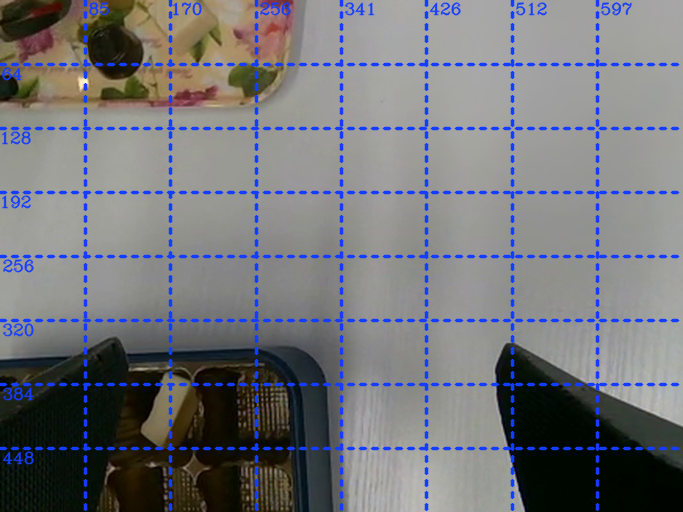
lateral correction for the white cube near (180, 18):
Left
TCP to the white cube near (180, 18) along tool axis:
23 centimeters
